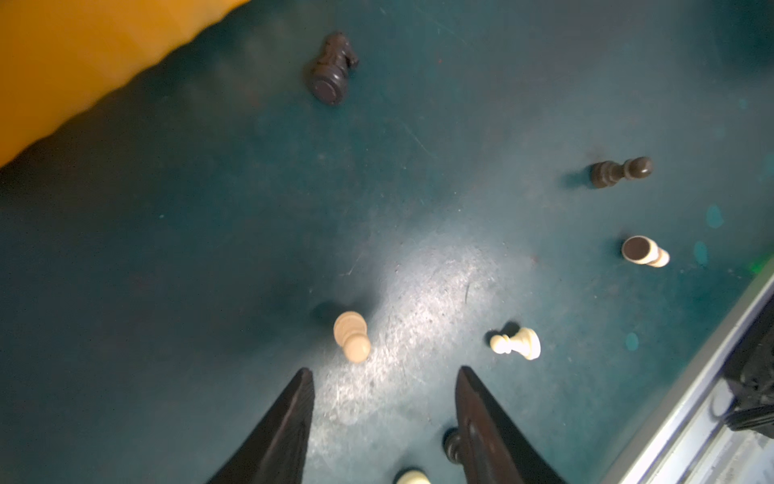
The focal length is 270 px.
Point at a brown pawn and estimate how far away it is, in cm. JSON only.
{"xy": [608, 172], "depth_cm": 16.0}
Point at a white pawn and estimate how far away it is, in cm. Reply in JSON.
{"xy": [525, 343], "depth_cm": 14.8}
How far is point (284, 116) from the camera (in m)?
0.125
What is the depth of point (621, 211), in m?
0.175
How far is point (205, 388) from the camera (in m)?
0.119
